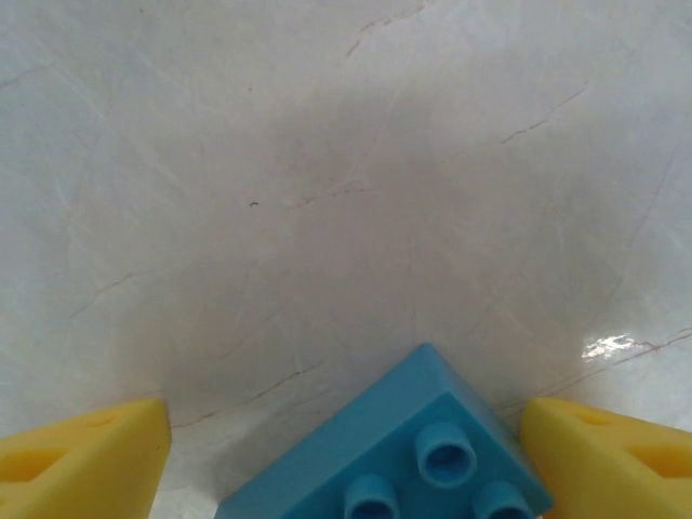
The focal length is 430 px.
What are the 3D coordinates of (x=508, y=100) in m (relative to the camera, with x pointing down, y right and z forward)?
(-0.029, 0.031, 0.077)

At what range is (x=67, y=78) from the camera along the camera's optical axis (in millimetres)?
78

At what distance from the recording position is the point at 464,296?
0.282 feet

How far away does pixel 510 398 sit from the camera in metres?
0.09

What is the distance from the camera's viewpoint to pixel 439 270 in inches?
3.34

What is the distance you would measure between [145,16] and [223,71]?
16 millimetres

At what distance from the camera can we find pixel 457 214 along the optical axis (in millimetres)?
82

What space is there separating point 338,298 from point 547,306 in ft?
0.14

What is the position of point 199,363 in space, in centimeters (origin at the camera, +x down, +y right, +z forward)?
(2.2, -3.0, 9.0)

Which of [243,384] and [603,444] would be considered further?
[243,384]

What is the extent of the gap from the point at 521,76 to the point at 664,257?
1.81 inches

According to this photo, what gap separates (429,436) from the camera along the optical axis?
0.07 meters

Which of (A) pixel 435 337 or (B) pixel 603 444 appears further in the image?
(A) pixel 435 337

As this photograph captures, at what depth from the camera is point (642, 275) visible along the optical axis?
84 mm

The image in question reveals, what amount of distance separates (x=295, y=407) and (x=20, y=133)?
7.7 cm

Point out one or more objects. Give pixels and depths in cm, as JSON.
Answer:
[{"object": "blue brick", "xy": [433, 433], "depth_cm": 7.2}]

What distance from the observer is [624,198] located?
81 mm
